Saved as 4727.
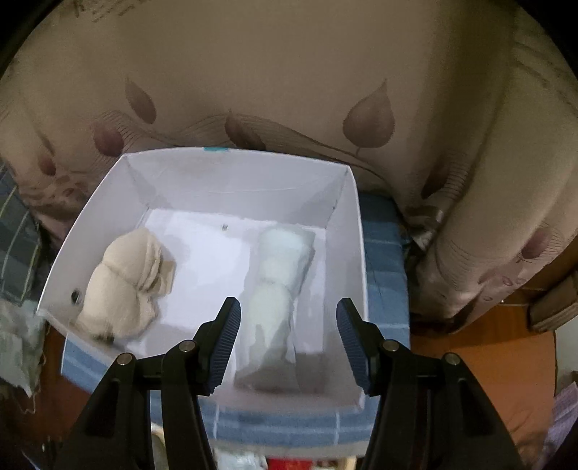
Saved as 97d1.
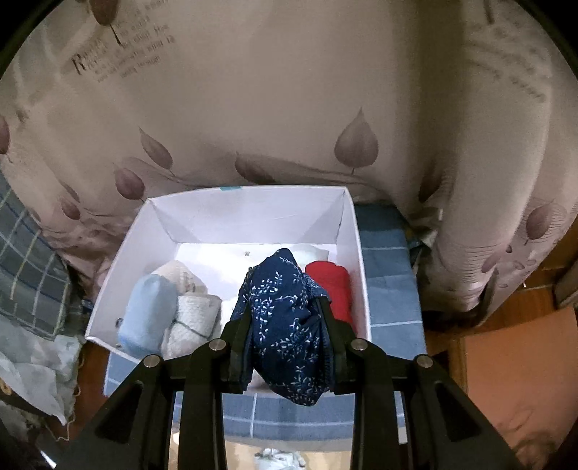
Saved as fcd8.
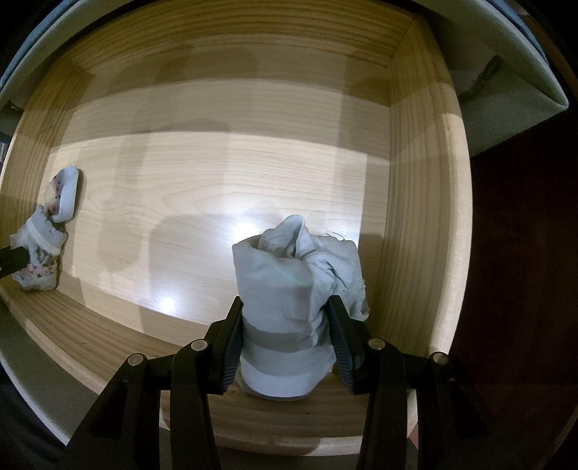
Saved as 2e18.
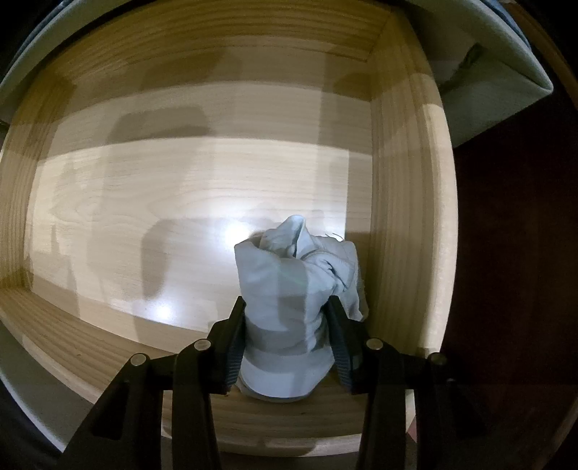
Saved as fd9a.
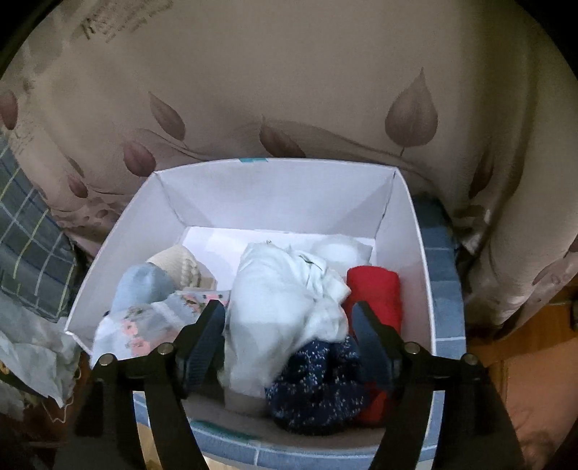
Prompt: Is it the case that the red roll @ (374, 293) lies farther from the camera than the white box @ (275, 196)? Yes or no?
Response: No

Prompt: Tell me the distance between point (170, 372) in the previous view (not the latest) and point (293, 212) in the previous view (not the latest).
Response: About 11.6 cm

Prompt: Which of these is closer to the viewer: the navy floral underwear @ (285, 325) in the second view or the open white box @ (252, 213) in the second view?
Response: The navy floral underwear

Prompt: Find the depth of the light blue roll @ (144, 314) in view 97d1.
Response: About 17.7 cm

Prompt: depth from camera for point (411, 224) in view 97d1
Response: About 36.4 cm

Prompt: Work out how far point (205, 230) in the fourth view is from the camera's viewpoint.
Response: About 14.1 cm

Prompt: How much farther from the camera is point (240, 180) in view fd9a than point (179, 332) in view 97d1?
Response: 3.6 cm

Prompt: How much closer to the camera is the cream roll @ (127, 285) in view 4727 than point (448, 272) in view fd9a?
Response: 4.2 cm

